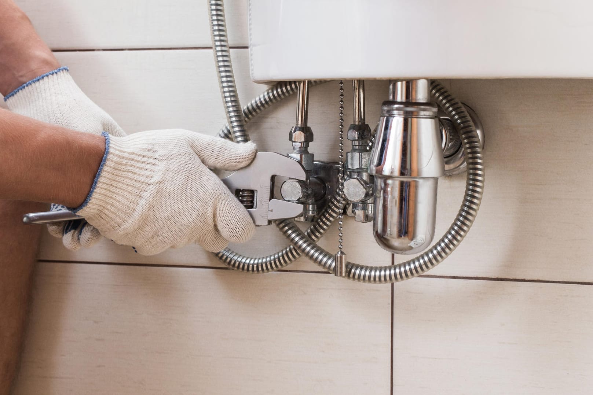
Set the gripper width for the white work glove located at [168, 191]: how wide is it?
Somewhere near 10.5 cm.
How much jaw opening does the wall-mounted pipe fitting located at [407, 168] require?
Close to 6.1 cm.
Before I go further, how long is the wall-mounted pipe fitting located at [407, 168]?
I'd say 14.1 cm.
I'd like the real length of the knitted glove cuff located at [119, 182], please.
8.1 cm.
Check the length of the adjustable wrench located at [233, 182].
Roughly 26.6 cm.
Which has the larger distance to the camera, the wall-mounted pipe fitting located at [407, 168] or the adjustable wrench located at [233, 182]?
the adjustable wrench
